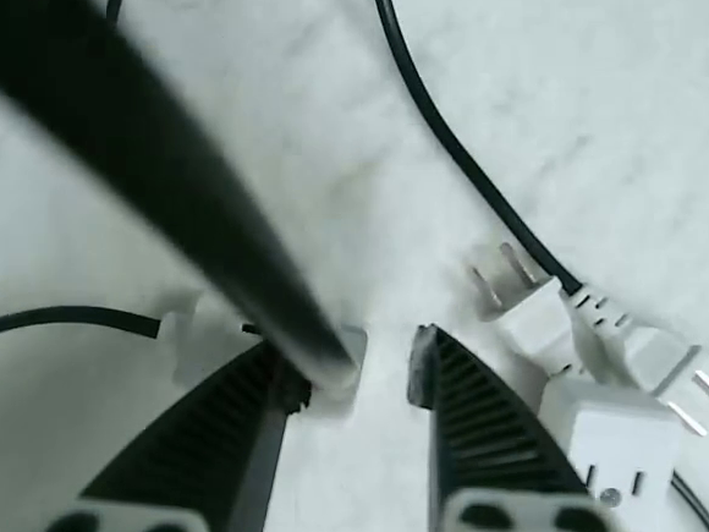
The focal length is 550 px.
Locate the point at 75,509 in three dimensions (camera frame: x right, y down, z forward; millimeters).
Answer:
(-39, 34, 76)

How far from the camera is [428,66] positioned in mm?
175

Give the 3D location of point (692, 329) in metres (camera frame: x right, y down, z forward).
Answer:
(0.104, 0.020, 0.171)

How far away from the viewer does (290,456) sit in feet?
0.519

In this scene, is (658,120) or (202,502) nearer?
(202,502)

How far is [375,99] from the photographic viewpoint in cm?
17.2

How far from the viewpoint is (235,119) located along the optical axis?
16.8cm

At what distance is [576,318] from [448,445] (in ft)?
0.293

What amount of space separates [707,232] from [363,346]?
0.115 meters

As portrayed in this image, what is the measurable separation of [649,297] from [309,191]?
11.0 cm

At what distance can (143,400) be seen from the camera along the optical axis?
0.515 feet

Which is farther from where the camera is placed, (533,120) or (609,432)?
(533,120)

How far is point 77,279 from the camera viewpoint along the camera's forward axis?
6.27 inches

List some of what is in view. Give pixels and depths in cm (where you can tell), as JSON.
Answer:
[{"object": "white socket block", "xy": [610, 442], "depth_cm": 13.8}, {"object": "table", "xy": [561, 89], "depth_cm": 17.7}, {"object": "dark blurry wire", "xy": [159, 176]}]

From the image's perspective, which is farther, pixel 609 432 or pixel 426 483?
pixel 426 483

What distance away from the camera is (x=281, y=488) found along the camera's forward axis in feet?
0.516

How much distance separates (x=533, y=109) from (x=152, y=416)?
0.148 metres

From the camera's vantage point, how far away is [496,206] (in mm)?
168
